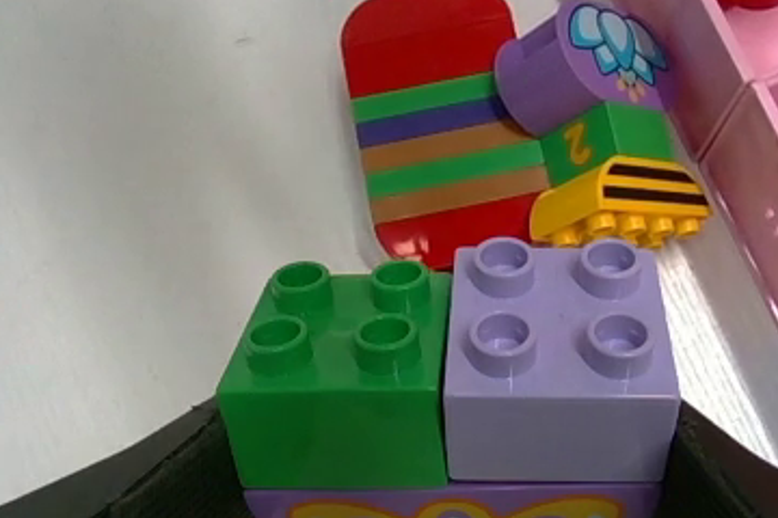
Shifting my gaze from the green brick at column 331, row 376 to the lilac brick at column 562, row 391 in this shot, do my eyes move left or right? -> Right
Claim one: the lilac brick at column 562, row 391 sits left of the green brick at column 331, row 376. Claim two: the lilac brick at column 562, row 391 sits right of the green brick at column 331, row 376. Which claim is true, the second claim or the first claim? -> The second claim
